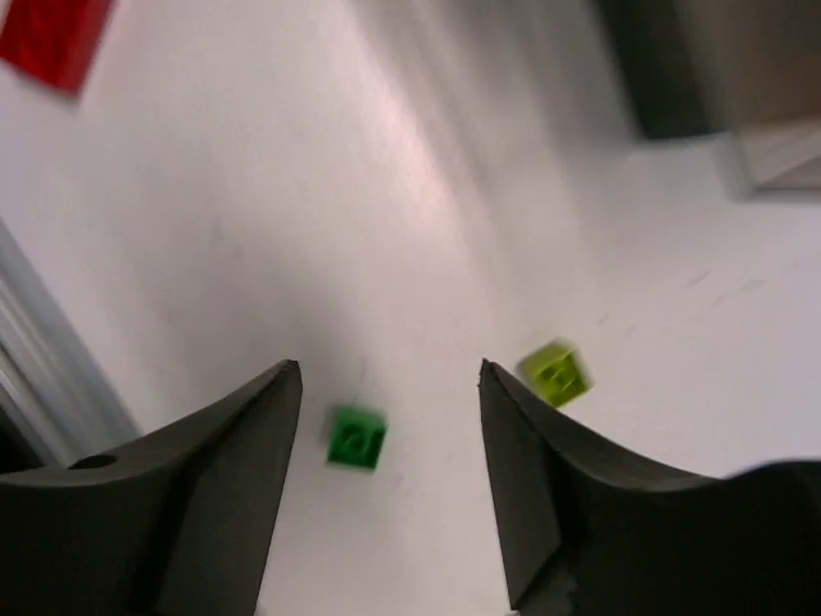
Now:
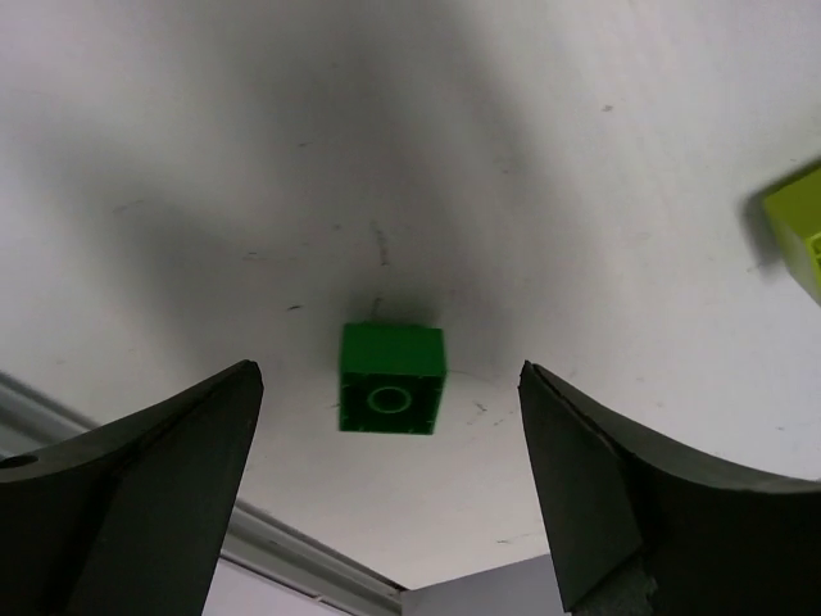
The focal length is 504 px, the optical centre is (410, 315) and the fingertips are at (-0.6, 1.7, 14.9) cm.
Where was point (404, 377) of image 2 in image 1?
[367, 429]
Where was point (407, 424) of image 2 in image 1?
[363, 462]
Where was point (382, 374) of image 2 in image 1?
[357, 425]
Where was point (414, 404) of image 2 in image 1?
[369, 448]
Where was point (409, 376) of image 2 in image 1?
[369, 429]
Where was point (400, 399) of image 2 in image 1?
[362, 444]
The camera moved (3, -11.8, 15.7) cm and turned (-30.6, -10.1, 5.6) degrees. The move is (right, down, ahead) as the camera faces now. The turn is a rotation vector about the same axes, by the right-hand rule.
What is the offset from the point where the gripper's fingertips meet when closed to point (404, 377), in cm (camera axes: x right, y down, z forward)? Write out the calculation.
In image 1: (367, 429)
Lens distortion: small
With the camera's turn undone = (367, 429) rotated by (30.6, 10.1, -5.6) degrees = (456, 152)
Parallax in y = 152 − 377 = -225 px
Pixels from centre = 152 − 315 = -163 px
Depth = (focal length × move down − pixels from centre × move ahead) / parallax = (504 × (-11.8) − (-163) × 15.7) / (-225) = (-5947.2 − (-2559.1)) / (-225) = -3388.1 / (-225) = 15.1 cm
Right of the camera = (x − centre x) × depth / focal length = (404 − 410) × 15.1 / 504 = -0.2 cm
Down from the camera = (y − centre y) × depth / focal length = (377 − 315) × 15.1 / 504 = 1.9 cm
From the fingertips = (right, down, depth) − fingertips = (-0.2, 1.9, 15.1) − (-0.6, 1.7, 14.9) = (0.4, 0.2, 0.2) cm
Between the fingers? yes
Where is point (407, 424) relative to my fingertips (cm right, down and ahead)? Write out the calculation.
In image 1: (363, 462)
Lens distortion: small
With the camera's turn undone = (363, 462) rotated by (30.6, 10.1, -5.6) degrees = (455, 185)
Parallax in y = 185 − 424 = -239 px
Pixels from centre = 185 − 315 = -130 px
Depth = (focal length × move down − pixels from centre × move ahead) / parallax = (504 × (-11.8) − (-130) × 15.7) / (-239) = (-5947.2 − (-2041)) / (-239) = -3906.2 / (-239) = 16.3 cm
Right of the camera = (x − centre x) × depth / focal length = (407 − 410) × 16.3 / 504 = -0.1 cm
Down from the camera = (y − centre y) × depth / focal length = (424 − 315) × 16.3 / 504 = 3.5 cm
From the fingertips = (right, down, depth) − fingertips = (-0.1, 3.5, 16.3) − (-0.6, 1.7, 14.9) = (0.5, 1.8, 1.4) cm
Between the fingers? no
